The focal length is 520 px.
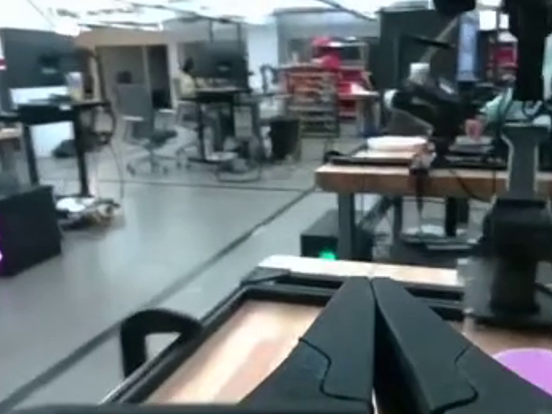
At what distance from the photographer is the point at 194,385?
55.9 cm

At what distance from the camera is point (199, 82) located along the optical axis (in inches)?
216.22

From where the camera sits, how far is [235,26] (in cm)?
556.8

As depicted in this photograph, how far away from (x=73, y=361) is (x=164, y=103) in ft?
12.844

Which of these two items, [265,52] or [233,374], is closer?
[233,374]

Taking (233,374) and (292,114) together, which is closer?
(233,374)

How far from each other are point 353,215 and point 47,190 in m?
2.427

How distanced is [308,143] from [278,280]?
4995mm

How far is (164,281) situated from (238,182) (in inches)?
90.06

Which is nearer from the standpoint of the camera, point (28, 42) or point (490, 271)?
point (490, 271)

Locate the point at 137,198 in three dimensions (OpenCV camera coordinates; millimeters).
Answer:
(-1278, -81, 5006)

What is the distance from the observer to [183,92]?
553.0 centimetres

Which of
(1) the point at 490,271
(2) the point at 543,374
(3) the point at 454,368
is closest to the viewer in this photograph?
(3) the point at 454,368

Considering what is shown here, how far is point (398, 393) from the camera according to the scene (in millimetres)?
76

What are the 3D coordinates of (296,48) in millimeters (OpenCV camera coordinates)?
(229, -1703, 5631)

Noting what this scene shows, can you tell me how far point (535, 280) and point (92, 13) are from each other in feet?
18.415

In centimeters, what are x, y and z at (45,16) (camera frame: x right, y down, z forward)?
(-220.0, -183.2, 525.2)

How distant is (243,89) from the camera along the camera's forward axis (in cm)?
545.5

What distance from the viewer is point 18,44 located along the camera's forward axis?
383.1cm

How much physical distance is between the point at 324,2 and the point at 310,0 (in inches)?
8.91

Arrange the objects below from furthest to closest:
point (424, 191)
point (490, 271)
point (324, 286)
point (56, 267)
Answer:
point (56, 267), point (424, 191), point (324, 286), point (490, 271)

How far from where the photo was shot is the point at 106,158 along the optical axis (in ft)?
19.690

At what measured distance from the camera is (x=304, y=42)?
5604 millimetres
